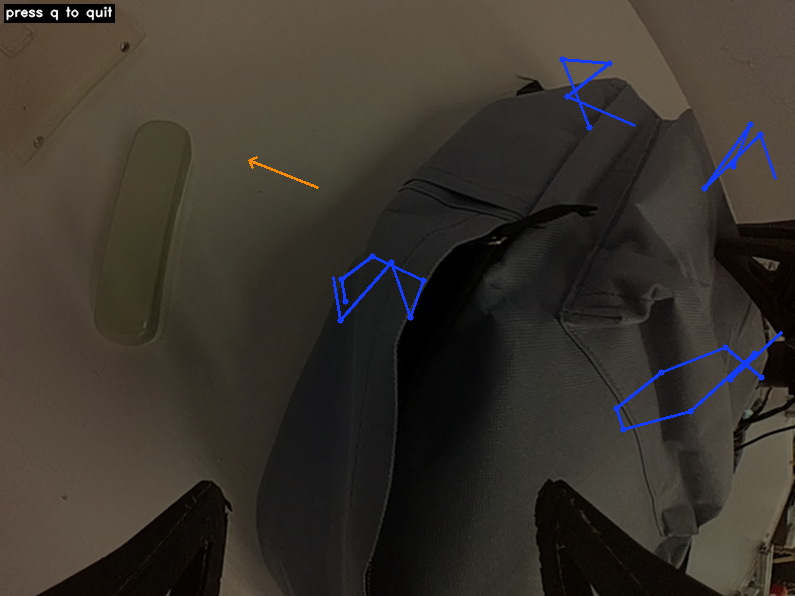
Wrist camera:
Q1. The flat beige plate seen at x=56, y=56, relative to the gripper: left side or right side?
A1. Left

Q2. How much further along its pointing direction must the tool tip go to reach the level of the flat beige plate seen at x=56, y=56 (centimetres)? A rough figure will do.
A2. Approximately 14 cm

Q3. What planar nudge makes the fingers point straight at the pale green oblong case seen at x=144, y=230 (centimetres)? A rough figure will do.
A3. Left by 10 cm, up by 4 cm

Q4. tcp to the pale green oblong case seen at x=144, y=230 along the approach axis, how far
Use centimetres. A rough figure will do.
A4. Approximately 9 cm

